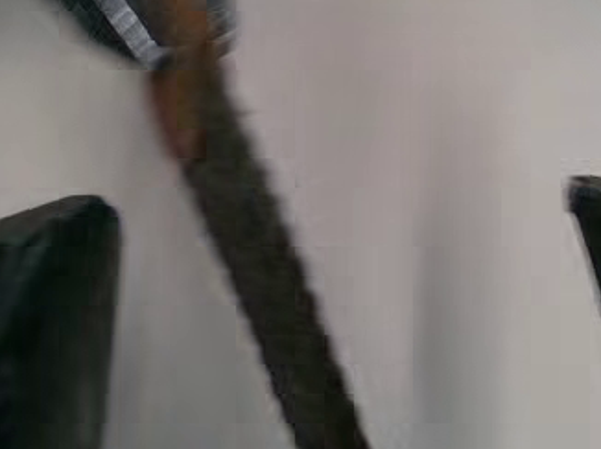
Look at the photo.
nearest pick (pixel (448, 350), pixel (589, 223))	pixel (589, 223)
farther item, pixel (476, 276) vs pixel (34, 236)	pixel (476, 276)
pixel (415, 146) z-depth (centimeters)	18.1
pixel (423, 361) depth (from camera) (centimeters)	15.9
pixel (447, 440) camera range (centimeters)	15.0
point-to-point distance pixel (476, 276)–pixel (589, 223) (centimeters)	7.0
